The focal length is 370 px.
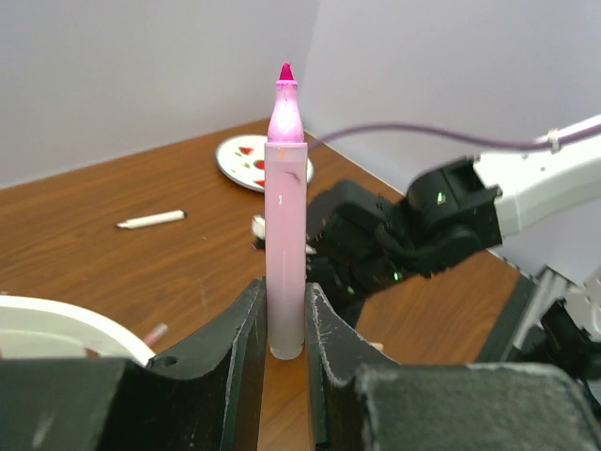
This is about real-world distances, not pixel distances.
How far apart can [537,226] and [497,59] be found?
340mm

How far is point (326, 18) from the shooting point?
87.1cm

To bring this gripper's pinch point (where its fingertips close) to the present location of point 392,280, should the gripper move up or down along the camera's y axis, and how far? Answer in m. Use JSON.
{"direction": "down", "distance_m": 0.025}

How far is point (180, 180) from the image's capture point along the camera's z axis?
0.694m

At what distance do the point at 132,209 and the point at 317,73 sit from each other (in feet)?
1.956

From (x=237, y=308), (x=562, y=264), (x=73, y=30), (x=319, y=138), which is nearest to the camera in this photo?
(x=237, y=308)

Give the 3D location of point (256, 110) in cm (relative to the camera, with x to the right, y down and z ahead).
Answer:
(-12.6, -30.0, 93.0)

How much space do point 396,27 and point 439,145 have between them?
0.873 ft

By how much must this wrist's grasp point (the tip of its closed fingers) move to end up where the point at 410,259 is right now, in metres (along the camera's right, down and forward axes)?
(0.100, 0.003, 0.175)

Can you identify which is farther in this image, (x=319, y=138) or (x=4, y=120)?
(x=319, y=138)

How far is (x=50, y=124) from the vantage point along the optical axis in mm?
579

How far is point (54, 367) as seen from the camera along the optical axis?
0.034 m

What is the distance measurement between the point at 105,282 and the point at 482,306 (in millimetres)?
603

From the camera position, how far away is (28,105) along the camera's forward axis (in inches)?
21.32

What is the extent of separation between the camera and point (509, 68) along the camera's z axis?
2.186 ft

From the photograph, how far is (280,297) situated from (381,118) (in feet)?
2.707

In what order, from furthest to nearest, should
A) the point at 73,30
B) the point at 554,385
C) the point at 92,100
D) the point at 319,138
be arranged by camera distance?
the point at 319,138
the point at 92,100
the point at 73,30
the point at 554,385

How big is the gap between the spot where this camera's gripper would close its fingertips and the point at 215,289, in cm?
40.8

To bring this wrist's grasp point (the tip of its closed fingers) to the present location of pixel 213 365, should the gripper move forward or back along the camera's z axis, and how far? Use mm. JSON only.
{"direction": "back", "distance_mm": 80}

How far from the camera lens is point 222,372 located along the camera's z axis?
0.064m

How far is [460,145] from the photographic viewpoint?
2.567 feet

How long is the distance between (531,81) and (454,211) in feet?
1.702

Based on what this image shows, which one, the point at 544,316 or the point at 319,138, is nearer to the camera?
the point at 544,316

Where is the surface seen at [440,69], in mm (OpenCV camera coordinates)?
(276, -326, 747)

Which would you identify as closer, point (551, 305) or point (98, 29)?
point (551, 305)

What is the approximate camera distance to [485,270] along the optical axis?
718mm

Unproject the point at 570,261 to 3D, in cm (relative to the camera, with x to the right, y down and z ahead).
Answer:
(53.1, 6.7, 72.8)
